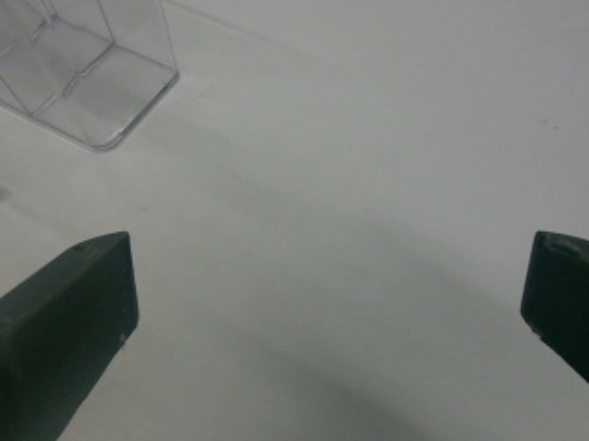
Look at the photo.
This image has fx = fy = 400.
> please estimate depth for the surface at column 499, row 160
187 millimeters.
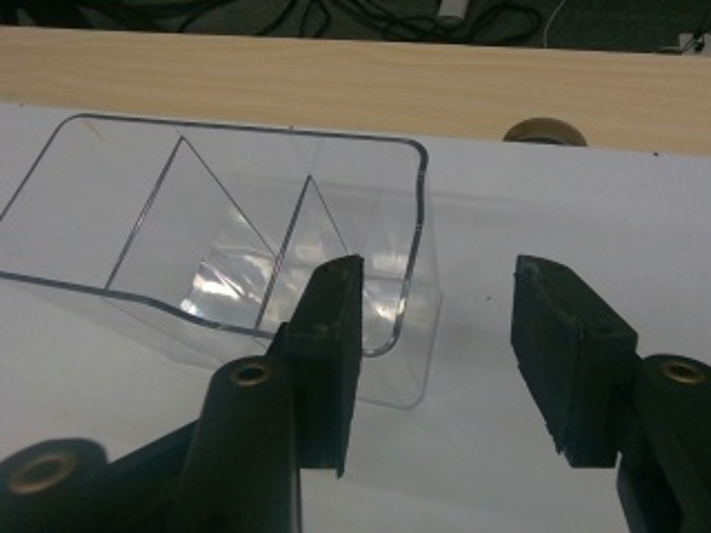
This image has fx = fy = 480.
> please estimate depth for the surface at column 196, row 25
1322 millimeters.
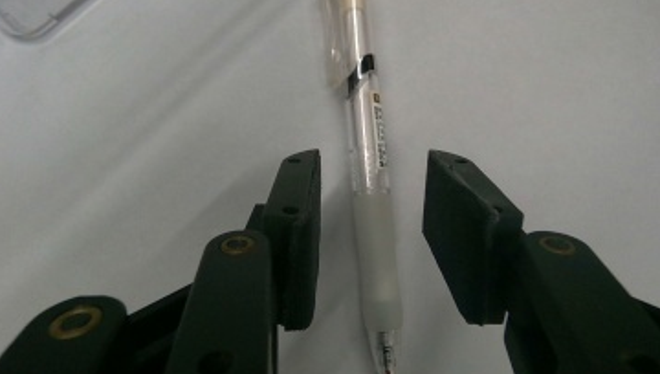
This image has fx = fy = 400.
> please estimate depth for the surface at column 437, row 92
132 millimeters.
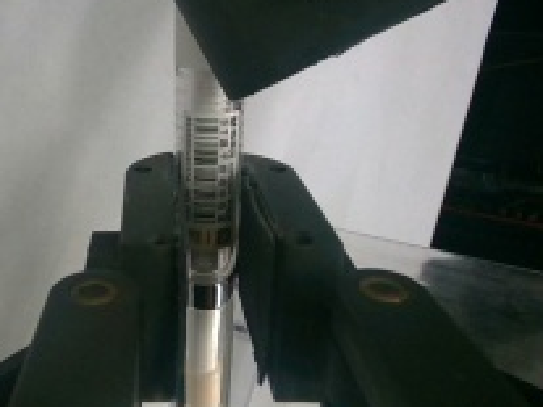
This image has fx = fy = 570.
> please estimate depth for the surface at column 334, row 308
74 millimeters.
